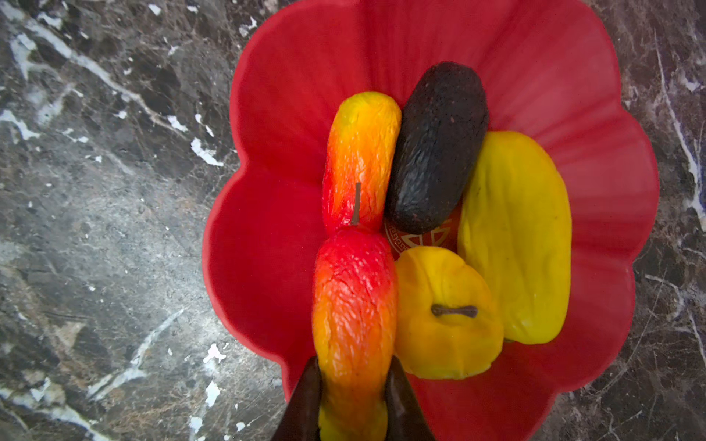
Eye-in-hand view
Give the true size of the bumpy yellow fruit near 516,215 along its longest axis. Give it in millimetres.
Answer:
113 mm
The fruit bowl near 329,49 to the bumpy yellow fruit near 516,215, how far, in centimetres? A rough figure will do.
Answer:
13 cm
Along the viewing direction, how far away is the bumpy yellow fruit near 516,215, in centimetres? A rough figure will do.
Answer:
14 cm
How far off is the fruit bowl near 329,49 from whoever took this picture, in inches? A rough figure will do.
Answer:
5 in
